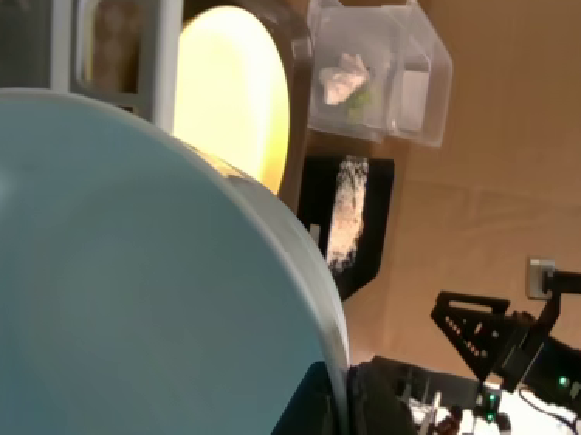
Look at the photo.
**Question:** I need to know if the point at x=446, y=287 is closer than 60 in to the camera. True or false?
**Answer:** True.

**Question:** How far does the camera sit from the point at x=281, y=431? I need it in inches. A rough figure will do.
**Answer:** Estimated at 3 in.

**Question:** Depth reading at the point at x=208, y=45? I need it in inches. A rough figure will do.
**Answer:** 14 in from the camera.

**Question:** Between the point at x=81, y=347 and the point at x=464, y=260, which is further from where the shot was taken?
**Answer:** The point at x=464, y=260 is the farther one.

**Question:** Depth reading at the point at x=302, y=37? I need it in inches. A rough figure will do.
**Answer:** Maybe 19 in.

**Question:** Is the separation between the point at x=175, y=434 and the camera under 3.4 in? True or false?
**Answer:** False.

